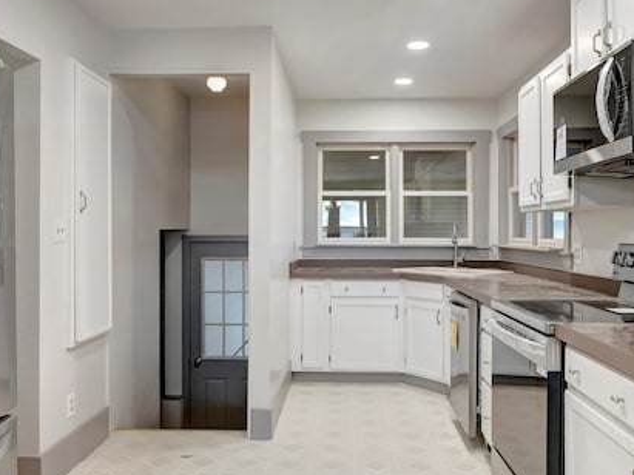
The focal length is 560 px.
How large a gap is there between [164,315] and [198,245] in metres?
0.71

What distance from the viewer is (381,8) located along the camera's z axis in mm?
3098

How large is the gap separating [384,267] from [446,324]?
1.22 m

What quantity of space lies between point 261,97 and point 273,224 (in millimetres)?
773

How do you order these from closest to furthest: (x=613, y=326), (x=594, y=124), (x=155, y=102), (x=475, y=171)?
1. (x=613, y=326)
2. (x=594, y=124)
3. (x=155, y=102)
4. (x=475, y=171)

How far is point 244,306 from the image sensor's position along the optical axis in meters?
5.39

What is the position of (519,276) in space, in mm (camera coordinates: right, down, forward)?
(1523, 298, 4168)

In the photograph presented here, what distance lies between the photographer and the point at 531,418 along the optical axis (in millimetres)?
2079

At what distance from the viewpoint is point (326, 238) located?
5275 millimetres

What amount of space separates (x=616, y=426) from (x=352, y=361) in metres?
3.19

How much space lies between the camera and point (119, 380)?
12.0ft

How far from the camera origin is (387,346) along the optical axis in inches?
181

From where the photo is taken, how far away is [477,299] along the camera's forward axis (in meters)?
3.09

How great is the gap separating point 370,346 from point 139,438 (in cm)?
199

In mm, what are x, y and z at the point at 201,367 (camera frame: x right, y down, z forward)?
(-1100, 1245, 5307)

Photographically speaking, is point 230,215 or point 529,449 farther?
point 230,215

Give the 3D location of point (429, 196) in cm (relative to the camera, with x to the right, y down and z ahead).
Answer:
(107, -38, 528)

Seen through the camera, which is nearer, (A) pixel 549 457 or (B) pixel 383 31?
(A) pixel 549 457

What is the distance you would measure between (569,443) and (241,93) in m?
4.14

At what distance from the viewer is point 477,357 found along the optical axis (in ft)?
10.1

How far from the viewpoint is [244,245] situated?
17.2ft

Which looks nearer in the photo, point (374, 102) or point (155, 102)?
point (155, 102)

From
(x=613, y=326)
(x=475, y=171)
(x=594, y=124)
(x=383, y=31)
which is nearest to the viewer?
(x=613, y=326)
